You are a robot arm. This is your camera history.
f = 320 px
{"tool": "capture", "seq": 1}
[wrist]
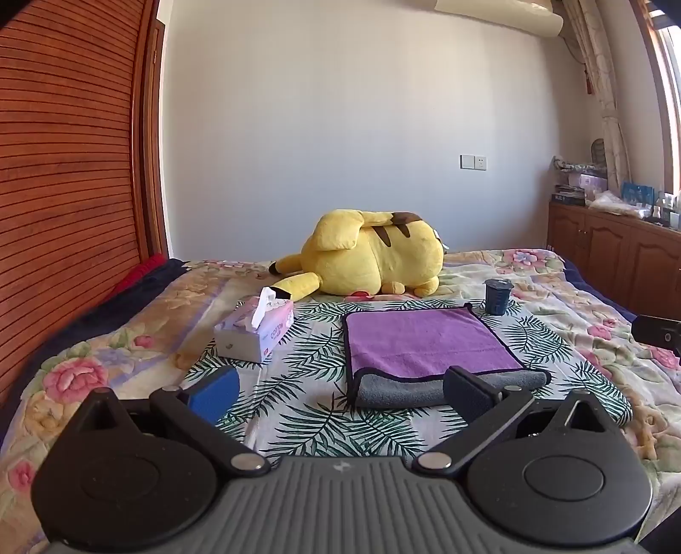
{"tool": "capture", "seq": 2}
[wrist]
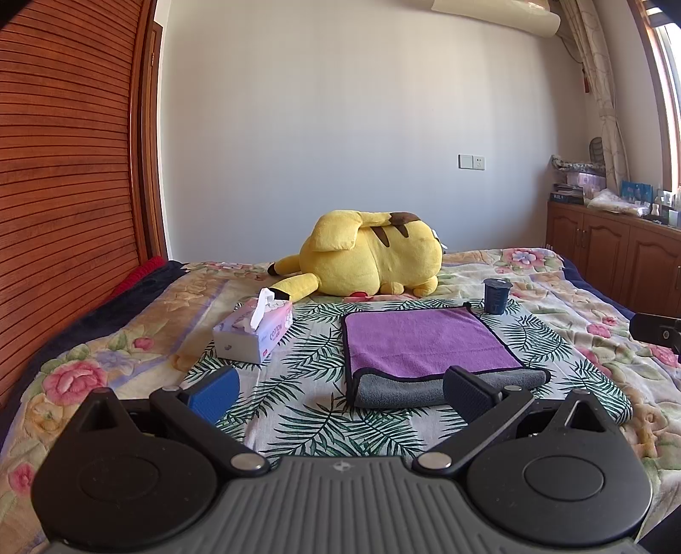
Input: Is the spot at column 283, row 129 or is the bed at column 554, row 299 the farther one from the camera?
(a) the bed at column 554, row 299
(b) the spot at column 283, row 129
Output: (b) the spot at column 283, row 129
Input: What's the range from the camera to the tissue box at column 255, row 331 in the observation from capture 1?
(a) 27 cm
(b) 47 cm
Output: (b) 47 cm
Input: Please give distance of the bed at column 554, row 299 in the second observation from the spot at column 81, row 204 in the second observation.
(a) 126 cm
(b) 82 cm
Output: (a) 126 cm
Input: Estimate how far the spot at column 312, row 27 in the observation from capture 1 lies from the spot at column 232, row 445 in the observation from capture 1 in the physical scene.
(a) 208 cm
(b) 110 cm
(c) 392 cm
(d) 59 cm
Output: (a) 208 cm
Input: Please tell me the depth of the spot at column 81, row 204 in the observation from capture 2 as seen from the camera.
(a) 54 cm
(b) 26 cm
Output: (a) 54 cm
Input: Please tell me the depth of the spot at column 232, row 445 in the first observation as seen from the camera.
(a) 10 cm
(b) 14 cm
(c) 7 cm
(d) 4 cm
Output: (c) 7 cm
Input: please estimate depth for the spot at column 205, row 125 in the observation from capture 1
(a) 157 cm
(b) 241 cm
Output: (a) 157 cm
